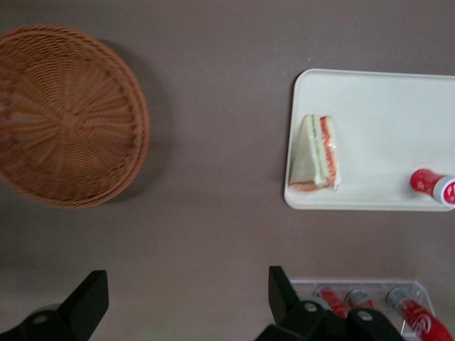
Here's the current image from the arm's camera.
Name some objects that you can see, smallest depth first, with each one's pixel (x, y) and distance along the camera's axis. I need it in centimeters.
- red bottle: [441, 187], 46.8 cm
- wrapped sandwich: [313, 163], 47.5 cm
- brown wicker basket: [75, 133], 49.5 cm
- red bottle: [421, 321], 51.0 cm
- white tray: [389, 126], 52.6 cm
- red bottle: [327, 293], 59.6 cm

